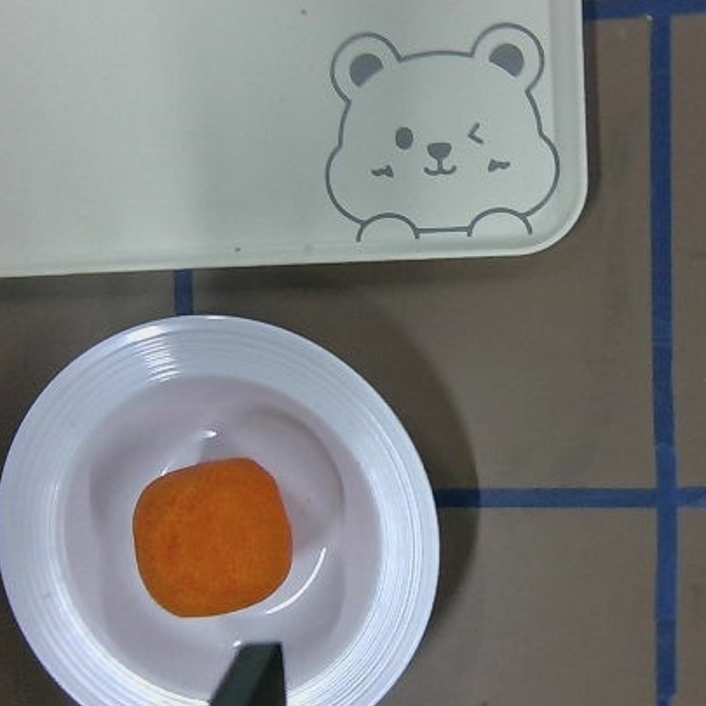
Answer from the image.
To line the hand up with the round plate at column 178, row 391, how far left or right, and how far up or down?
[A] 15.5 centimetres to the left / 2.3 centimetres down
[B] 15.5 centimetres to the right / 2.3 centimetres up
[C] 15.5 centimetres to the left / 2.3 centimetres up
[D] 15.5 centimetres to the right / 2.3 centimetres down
C
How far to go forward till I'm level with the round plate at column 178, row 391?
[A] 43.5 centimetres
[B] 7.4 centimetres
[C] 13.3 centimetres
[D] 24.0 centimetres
D
